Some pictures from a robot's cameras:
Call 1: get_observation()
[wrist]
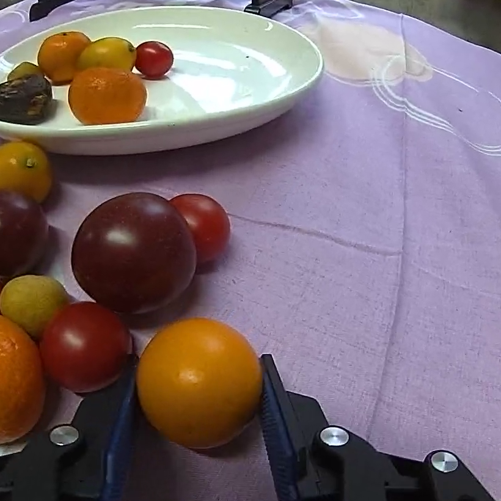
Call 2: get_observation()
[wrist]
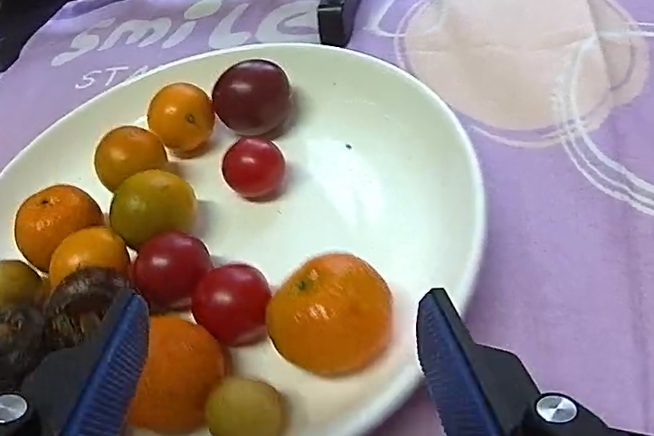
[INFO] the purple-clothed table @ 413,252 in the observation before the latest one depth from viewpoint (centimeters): 15.9
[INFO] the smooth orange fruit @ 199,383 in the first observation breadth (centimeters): 3.6
